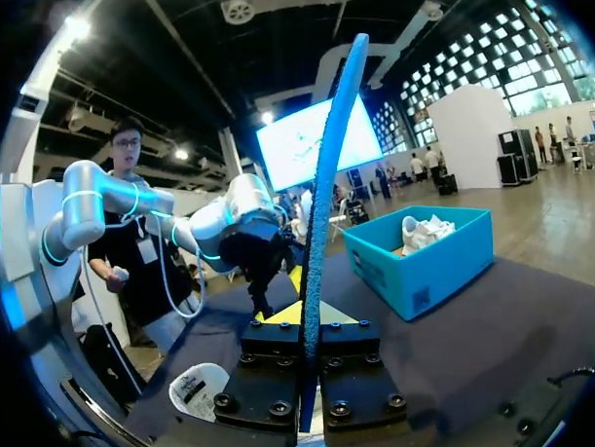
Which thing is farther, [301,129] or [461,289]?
[301,129]

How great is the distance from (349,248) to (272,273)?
368 mm

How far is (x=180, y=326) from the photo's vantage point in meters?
0.707

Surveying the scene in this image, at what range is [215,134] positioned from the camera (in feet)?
19.189

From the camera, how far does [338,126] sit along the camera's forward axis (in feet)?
0.224

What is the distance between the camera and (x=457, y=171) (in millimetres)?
4308

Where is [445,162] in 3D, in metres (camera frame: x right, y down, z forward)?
(4.257, -1.823, 4.632)

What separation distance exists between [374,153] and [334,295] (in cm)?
134.9

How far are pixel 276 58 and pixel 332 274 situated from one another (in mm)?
5350

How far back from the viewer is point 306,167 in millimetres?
1749

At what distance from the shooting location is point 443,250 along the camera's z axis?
1.029 ft

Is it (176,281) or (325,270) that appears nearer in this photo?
(325,270)

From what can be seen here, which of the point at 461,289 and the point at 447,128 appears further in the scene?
the point at 447,128

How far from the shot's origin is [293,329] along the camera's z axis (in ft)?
0.254

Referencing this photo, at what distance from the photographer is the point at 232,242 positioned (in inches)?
11.81

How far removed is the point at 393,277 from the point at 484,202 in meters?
4.263

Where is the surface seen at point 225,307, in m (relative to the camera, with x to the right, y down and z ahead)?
(-0.279, 0.317, 0.705)

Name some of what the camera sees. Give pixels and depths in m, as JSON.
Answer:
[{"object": "insole", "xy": [327, 182], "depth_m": 0.070}]
